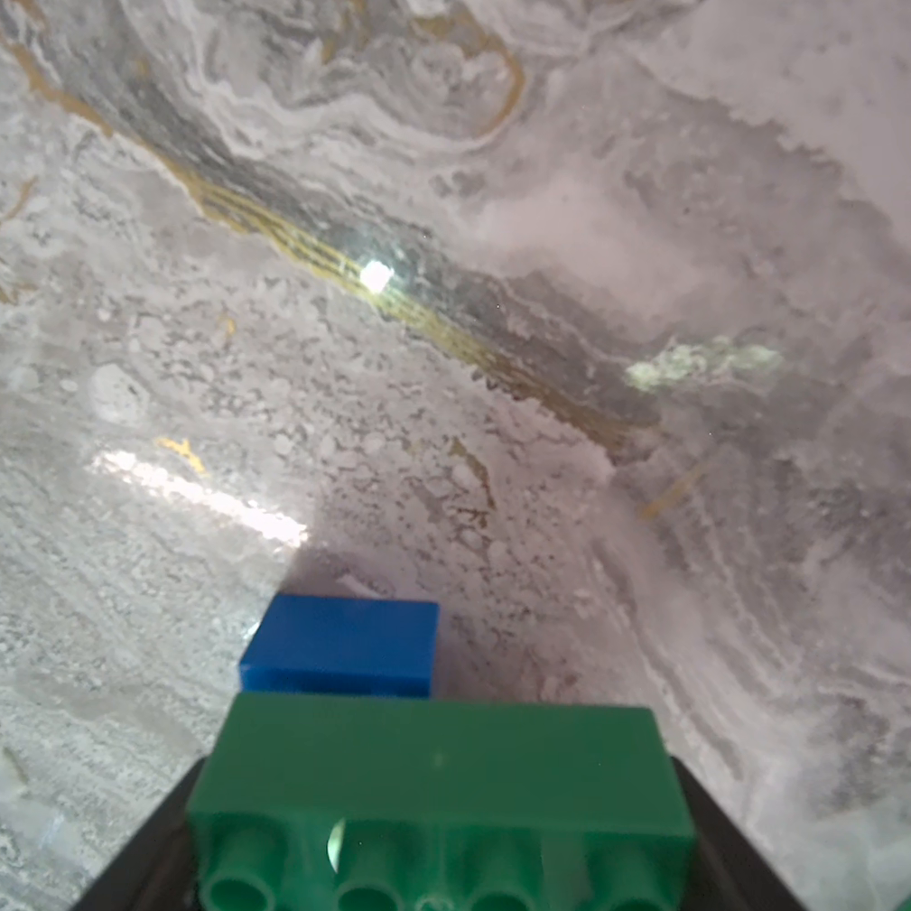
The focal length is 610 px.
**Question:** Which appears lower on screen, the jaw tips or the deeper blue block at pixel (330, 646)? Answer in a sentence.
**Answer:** In the photo, the jaw tips appear lower than the deeper blue block at pixel (330, 646).

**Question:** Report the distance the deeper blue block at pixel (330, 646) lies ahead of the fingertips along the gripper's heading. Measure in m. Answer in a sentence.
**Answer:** In the pointing direction, the distance still to close between the jaws and the deeper blue block at pixel (330, 646) is 0.016 m.

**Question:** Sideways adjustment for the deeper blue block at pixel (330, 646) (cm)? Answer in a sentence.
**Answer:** With respect to the gripper tips, the lateral displacement of the deeper blue block at pixel (330, 646) is 1.8 cm left.

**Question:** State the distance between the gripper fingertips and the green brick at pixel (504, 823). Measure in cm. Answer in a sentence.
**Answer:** The distance from the fingertips to the green brick at pixel (504, 823) is 2.7 cm.

